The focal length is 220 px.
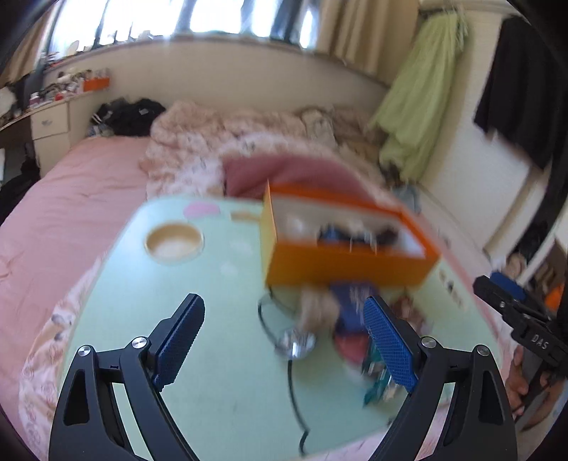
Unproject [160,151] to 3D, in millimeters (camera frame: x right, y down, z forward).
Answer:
(-498, -353, 741)

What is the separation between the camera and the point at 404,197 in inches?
41.41

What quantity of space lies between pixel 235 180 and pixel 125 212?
0.342m

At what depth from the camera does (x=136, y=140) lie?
0.851m

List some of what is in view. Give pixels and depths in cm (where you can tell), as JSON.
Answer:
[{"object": "pale green lap table", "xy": [220, 372], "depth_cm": 15.8}, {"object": "orange box", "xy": [350, 262], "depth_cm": 24.4}, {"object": "black cable", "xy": [290, 385]}, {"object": "pink bed", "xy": [64, 213]}, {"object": "blue pouch", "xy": [350, 300], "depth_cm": 23.5}, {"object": "rumpled floral quilt", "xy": [220, 142]}]

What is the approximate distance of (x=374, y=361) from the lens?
174 millimetres

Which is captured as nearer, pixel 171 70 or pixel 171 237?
pixel 171 237

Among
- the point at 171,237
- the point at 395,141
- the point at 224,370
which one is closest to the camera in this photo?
the point at 224,370

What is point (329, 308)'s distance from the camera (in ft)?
0.646

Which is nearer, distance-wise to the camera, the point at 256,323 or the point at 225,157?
the point at 256,323

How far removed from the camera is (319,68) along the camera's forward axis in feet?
3.258

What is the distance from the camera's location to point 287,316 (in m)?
0.224

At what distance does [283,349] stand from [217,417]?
0.297 feet

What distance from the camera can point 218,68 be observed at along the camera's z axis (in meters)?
0.976

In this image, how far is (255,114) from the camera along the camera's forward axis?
1110 millimetres

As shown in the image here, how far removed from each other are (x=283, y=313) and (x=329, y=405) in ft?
0.362

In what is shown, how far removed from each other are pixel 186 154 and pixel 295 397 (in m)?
0.850

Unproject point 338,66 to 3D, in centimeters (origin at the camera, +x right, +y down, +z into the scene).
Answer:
(33.3, -102.4, 97.9)
